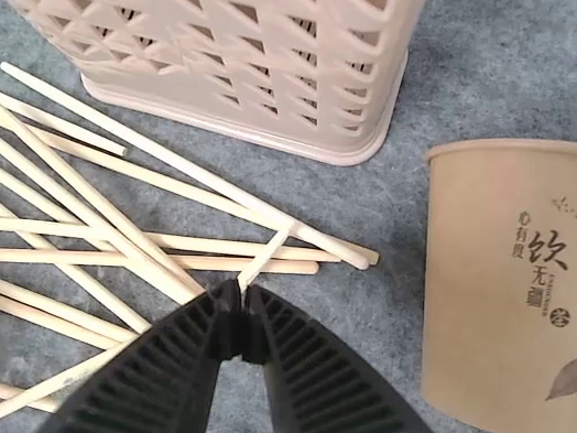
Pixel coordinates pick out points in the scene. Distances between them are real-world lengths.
For the log: distance between the spot at [308, 60] and the spot at [62, 201]? No need to be exact. Spell it out. Answer: fourteen centimetres
What's the range from the camera to the spot at [62, 201]? No need to be exact. Spell it out. Answer: twenty-two centimetres
Along the viewing direction, how far away is the spot at [26, 381]? No need to be exact. Spell it out. Answer: twenty-one centimetres
Quick check: how far is the spot at [481, 6] from the spot at [89, 271]? No need to be exact. Spell it out. Answer: twenty-one centimetres
Camera distance of the spot at [199, 145]? No need to be exact. Spell it out. Answer: twenty-three centimetres
